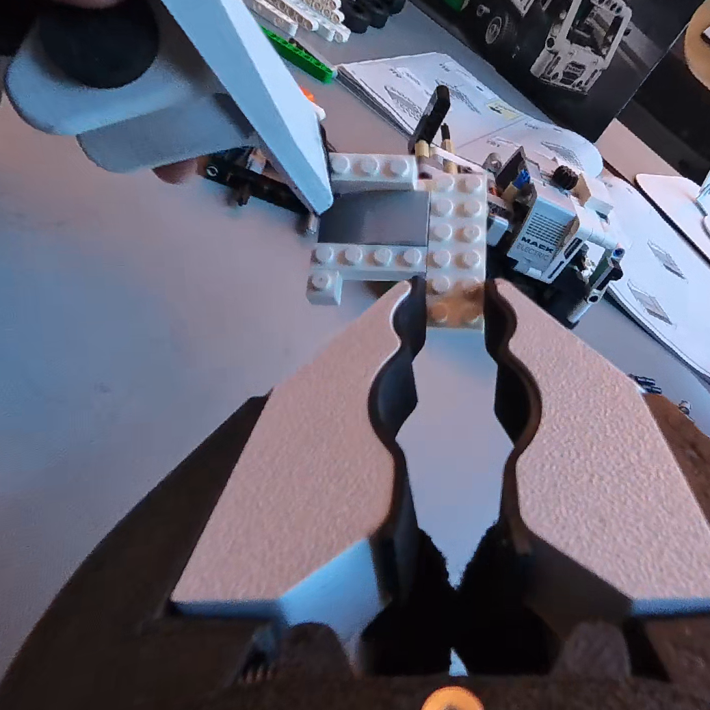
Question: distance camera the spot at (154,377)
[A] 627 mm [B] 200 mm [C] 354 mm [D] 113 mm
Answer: B

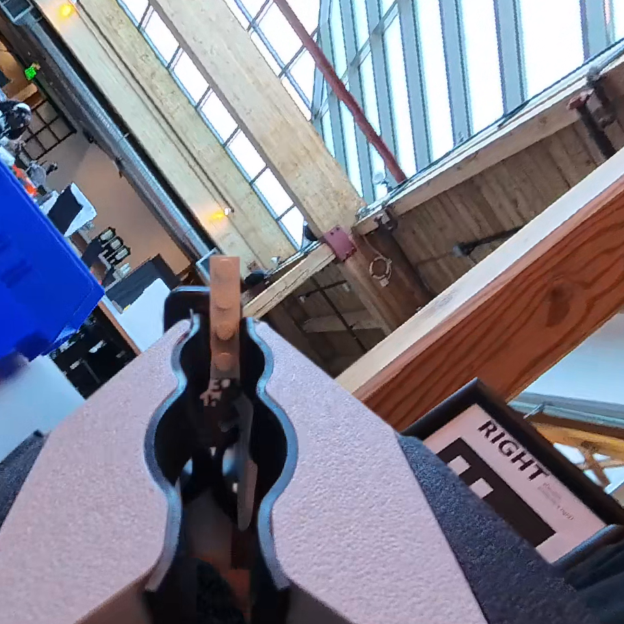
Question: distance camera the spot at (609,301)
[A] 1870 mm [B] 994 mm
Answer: B

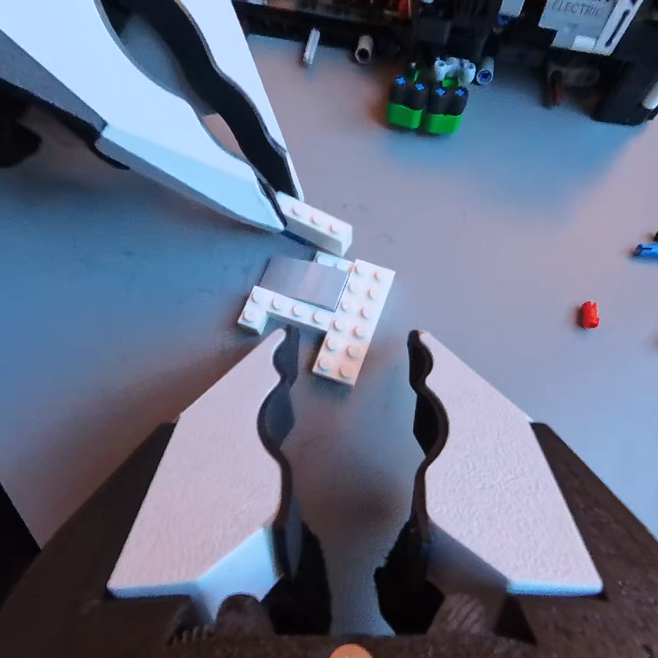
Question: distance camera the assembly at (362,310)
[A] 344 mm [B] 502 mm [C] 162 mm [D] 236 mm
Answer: C

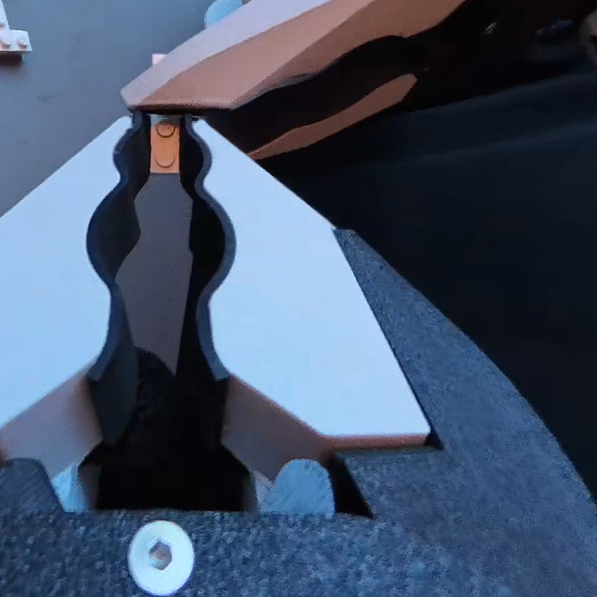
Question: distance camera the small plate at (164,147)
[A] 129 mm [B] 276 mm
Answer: A

